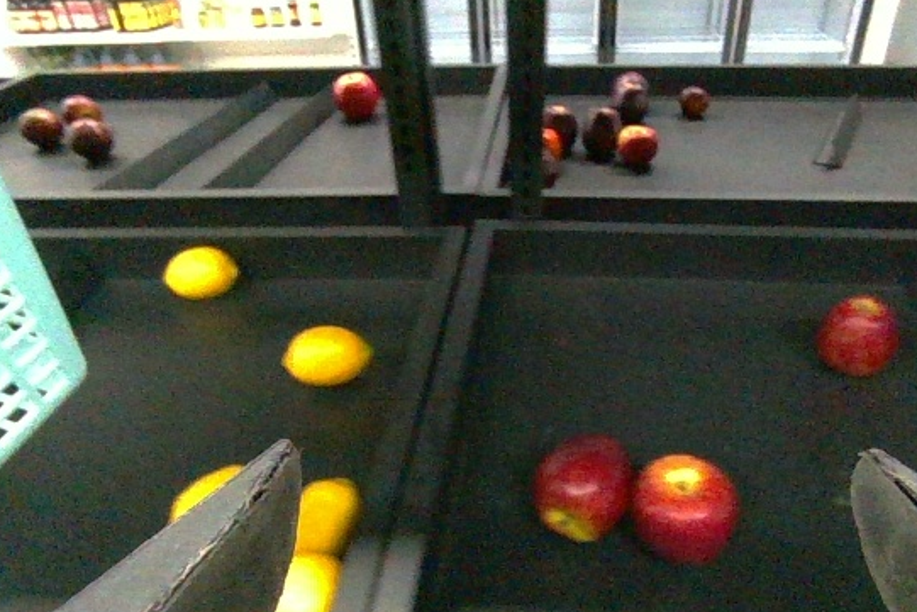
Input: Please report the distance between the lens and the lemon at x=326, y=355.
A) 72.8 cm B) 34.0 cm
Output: A)
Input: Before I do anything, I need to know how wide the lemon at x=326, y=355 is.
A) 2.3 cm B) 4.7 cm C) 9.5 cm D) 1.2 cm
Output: C)
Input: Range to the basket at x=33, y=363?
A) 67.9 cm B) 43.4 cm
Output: B)
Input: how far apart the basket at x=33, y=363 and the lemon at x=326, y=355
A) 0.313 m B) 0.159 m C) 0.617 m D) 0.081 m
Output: A)
